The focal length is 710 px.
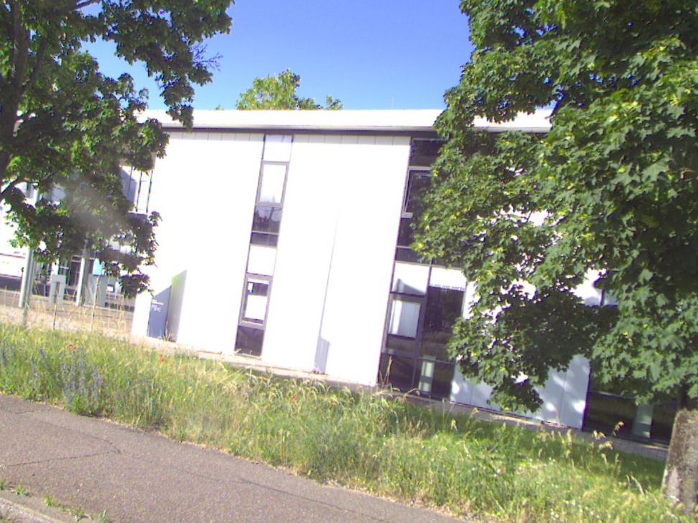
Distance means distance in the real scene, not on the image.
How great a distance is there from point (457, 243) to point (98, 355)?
473cm

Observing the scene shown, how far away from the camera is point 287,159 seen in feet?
80.4

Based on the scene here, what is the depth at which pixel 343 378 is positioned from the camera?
22724 millimetres

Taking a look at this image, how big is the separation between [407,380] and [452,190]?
1608 centimetres

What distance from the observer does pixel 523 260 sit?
10.9 metres

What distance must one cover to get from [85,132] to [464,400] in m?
13.4

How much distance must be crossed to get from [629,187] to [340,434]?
3171mm

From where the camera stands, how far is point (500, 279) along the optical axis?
8732 mm

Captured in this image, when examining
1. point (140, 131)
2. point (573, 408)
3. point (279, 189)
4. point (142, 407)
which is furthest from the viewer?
point (279, 189)

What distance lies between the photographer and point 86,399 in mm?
7530

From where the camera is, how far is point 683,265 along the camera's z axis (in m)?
6.47

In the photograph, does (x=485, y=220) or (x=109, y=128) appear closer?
(x=485, y=220)

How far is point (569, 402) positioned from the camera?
2002cm

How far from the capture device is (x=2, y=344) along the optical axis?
9408 mm

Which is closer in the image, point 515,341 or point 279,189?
point 515,341

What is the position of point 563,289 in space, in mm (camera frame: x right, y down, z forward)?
(2792, 374, 9815)

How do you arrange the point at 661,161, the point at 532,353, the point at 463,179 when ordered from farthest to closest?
the point at 463,179 → the point at 532,353 → the point at 661,161

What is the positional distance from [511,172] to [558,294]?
8.38ft

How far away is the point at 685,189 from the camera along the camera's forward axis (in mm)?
6327

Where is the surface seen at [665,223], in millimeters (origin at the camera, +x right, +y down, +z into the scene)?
(2435, -270, 5924)

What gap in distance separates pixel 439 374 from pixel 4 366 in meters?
15.3

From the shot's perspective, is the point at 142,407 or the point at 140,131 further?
the point at 140,131

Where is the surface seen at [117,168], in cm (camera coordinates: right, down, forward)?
(-512, -198, 1516)
